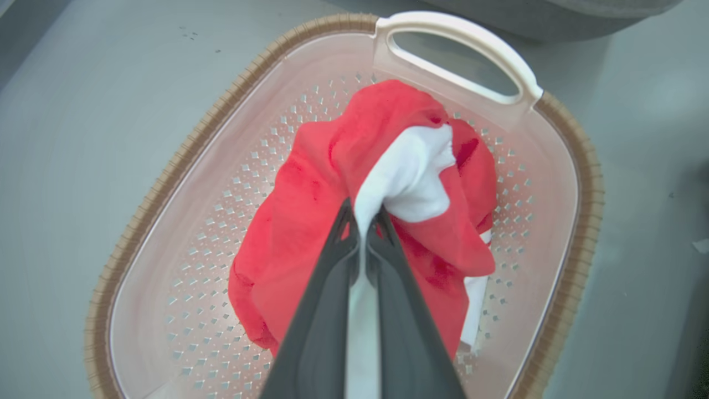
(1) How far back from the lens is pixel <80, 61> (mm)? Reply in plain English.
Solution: The depth is 384 millimeters.
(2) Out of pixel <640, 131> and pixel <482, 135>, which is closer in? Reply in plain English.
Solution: pixel <482, 135>
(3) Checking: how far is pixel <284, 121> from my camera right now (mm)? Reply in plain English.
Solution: Roughly 226 millimeters from the viewpoint.
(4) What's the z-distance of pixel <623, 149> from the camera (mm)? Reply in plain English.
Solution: Roughly 307 millimeters.
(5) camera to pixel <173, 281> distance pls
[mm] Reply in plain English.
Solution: Around 190 millimeters.
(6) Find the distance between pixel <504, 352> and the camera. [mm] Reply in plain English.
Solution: Looks like 162 millimeters.
